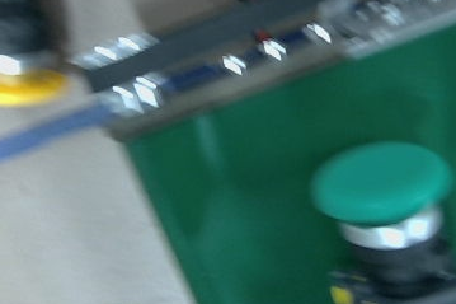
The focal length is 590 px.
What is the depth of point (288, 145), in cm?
18.7
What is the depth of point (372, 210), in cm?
18.0
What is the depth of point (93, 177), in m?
0.261
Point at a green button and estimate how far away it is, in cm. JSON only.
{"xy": [375, 183], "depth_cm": 18.4}
